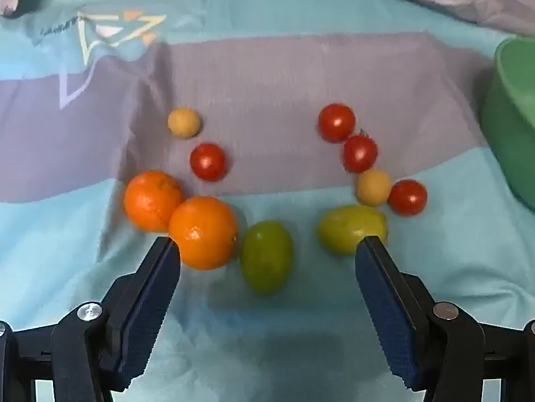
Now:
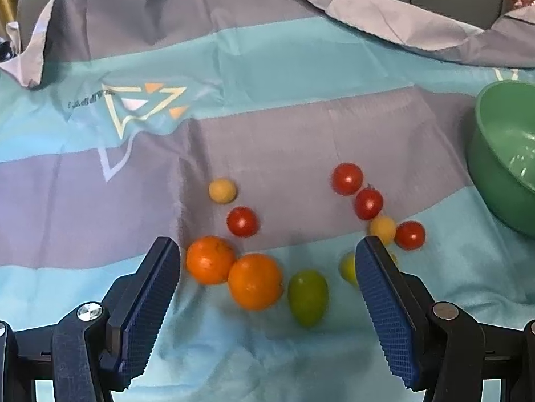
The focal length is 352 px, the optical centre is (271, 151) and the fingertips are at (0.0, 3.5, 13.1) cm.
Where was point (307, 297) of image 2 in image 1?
[264, 257]
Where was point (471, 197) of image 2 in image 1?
[485, 160]
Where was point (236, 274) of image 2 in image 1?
[179, 219]
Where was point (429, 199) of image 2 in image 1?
[434, 157]
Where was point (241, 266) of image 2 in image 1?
[186, 210]
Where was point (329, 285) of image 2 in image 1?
[295, 244]
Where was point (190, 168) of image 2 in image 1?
[150, 93]
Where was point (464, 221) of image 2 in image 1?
[474, 188]
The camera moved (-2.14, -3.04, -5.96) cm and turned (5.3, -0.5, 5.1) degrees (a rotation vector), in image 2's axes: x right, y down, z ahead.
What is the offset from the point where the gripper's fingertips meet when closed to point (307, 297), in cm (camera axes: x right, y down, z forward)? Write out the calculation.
Match in image 1: (264, 257)
Lens distortion: small
Corrected for the turn = (264, 257) rotated by (-5.3, 0.5, -5.1) degrees = (278, 294)
Disparity in x = 278 − 307 = -29 px
Pixels from centre = 278 − 271 = 7 px
Depth = (focal length × move right − pixels from centre × move ahead) ÷ disparity = (352 × (-2.14) − 7 × (-5.96)) ÷ (-29) = (-753.28 − (-41.72)) ÷ (-29) = -711.56 ÷ (-29) = 24.5 cm
Right of the camera ≈ 2.7 cm
Down from the camera ≈ 10.9 cm
Offset = (right, down, depth) − fingertips = (2.7, 10.9, 24.5) − (0.0, 3.5, 13.1) = (2.7, 7.4, 11.4) cm
Between the fingers? no
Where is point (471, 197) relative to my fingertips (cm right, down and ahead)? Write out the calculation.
Match in image 1: (485, 160)
Lens distortion: too large to triangulate
Estimated depth ≈ 29.8 cm
Right of the camera ≈ 19.4 cm
Down from the camera ≈ 4.4 cm
Offset = (right, down, depth) − fingertips = (19.4, 4.4, 29.8) − (0.0, 3.5, 13.1) = (19.4, 0.9, 16.7) cm
Between the fingers? no
